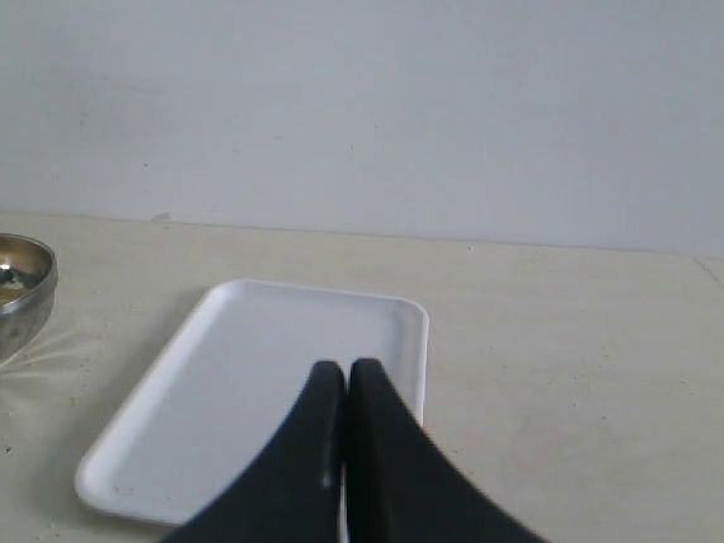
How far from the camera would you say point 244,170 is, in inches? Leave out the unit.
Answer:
26.5
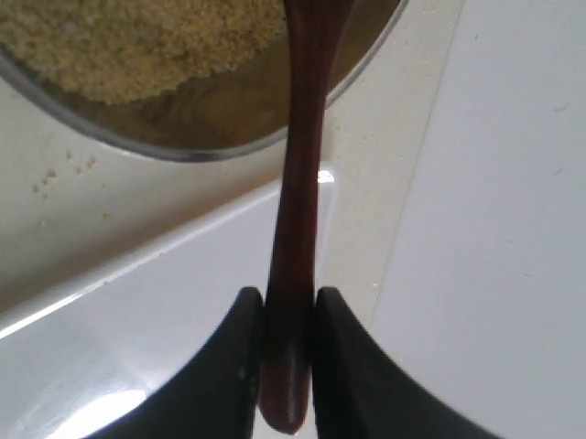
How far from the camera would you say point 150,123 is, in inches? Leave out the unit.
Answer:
4.1
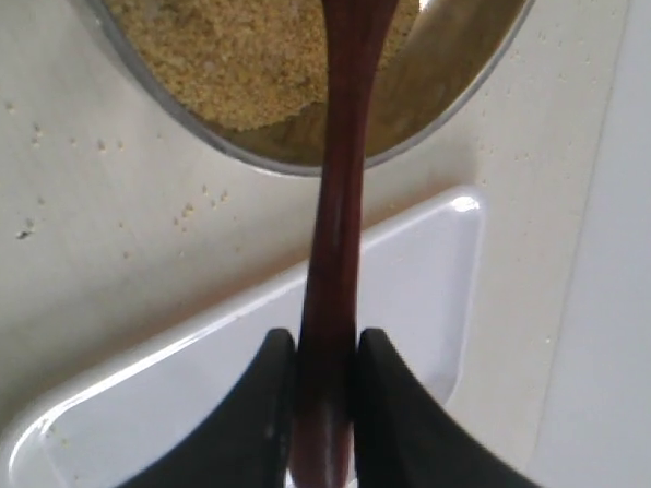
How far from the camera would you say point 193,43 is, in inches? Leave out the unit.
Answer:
4.6
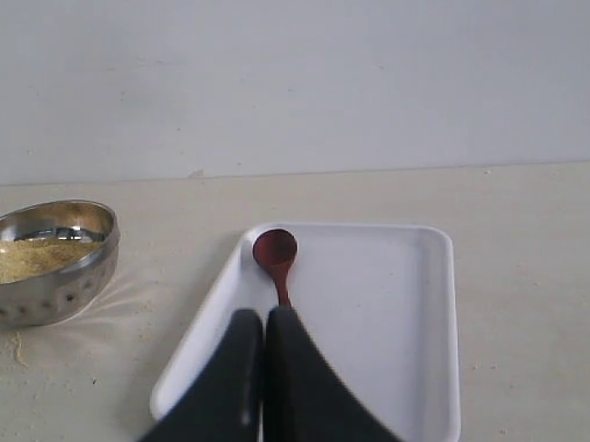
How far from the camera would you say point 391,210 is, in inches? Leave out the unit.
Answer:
23.9
